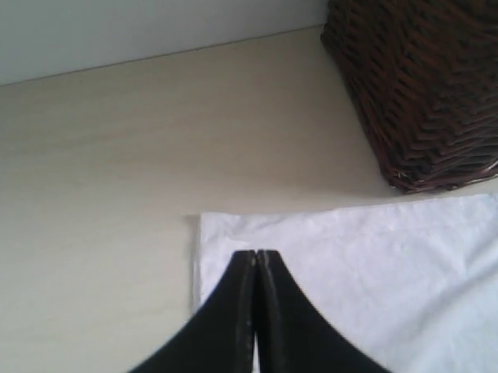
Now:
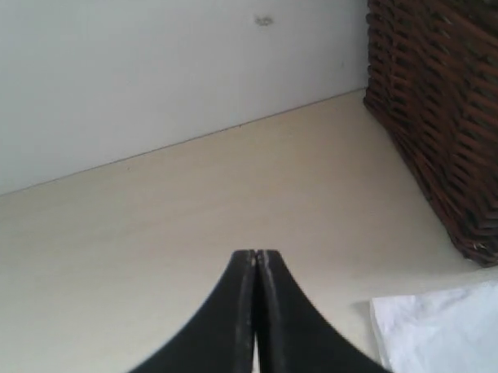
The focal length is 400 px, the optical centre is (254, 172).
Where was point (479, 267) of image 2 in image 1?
[400, 193]
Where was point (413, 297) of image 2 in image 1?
[342, 216]
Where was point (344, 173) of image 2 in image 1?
[295, 104]
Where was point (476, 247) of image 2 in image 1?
[400, 175]
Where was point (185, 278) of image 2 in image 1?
[137, 190]
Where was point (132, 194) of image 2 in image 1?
[85, 107]
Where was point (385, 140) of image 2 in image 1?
[336, 77]
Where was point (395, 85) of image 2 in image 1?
[350, 22]
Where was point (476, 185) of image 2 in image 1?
[406, 119]
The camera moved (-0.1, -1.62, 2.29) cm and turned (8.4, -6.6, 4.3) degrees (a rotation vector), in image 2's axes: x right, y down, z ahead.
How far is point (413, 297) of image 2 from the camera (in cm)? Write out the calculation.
Match in image 1: (342, 216)
Lens distortion: small
Corrected for the turn = (342, 216) rotated by (-8.4, 6.6, -4.3) degrees = (401, 270)
Parallax in y = 270 - 297 = -27 px
Pixels from centre = 270 - 172 = 98 px
Depth = (focal length * move down - pixels from centre * move ahead) / parallax = (400 * (-1.62) - 98 * 2.29) / (-27) = (-648 - 224.42) / (-27) = -872.42 / (-27) = 32.3 cm
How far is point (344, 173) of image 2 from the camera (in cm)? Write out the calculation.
Match in image 1: (295, 104)
Lens distortion: small
Corrected for the turn = (295, 104) rotated by (-8.4, 6.6, -4.3) degrees = (338, 158)
Parallax in y = 158 - 173 = -15 px
Pixels from centre = 158 - 172 = -14 px
Depth = (focal length * move down - pixels from centre * move ahead) / parallax = (400 * (-1.62) - (-14) * 2.29) / (-15) = (-648 - (-32.06)) / (-15) = -615.94 / (-15) = 41.1 cm
